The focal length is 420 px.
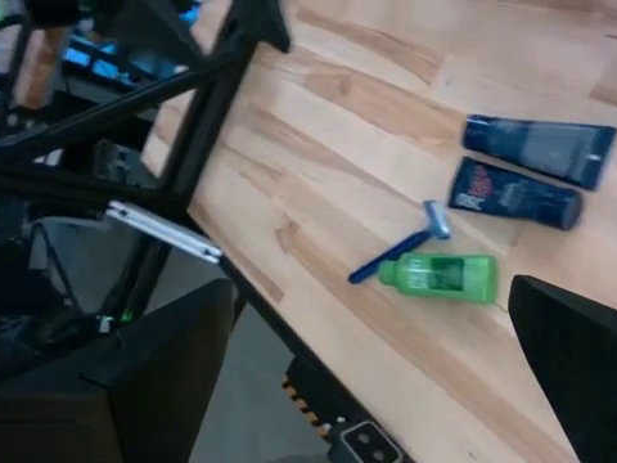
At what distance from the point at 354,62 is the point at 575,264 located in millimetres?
297

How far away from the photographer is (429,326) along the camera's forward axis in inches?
13.83

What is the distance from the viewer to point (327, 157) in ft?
1.491

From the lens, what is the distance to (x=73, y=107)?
1444 millimetres

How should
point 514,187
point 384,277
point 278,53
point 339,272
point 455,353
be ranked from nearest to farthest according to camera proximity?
point 514,187 < point 455,353 < point 384,277 < point 339,272 < point 278,53

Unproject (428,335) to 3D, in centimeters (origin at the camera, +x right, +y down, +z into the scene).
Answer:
(10.3, 8.8, 35.1)

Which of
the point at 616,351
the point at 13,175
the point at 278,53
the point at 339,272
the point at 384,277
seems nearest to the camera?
the point at 616,351

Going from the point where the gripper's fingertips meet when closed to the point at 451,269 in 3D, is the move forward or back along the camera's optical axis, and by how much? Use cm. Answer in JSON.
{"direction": "forward", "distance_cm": 20.9}

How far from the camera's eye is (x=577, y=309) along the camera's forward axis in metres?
0.079

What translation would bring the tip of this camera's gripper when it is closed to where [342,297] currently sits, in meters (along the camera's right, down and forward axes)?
(0.015, 0.048, 0.310)

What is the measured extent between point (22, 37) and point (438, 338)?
159.2 centimetres

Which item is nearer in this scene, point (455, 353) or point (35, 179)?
point (455, 353)

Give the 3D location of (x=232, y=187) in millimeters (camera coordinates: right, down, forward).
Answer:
(-100, -59, 564)

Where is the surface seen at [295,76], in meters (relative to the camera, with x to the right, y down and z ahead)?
(-0.016, -0.187, 0.507)

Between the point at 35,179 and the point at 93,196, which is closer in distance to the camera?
the point at 35,179

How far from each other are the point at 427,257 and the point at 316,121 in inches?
8.56

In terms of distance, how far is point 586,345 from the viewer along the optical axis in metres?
0.075

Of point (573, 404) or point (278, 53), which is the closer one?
point (573, 404)

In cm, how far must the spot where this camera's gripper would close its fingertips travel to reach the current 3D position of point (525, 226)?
24.8

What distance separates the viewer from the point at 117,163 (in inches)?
77.68

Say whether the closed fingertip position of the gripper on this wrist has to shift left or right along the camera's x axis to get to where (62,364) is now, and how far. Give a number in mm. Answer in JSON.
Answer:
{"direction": "left", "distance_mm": 57}

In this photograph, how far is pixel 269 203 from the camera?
51.0 cm

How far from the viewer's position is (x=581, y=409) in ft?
0.253

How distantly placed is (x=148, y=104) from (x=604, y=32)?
46.4cm

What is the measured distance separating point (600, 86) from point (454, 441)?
0.291 meters

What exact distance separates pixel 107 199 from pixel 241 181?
0.167 meters

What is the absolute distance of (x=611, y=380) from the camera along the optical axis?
0.069 m
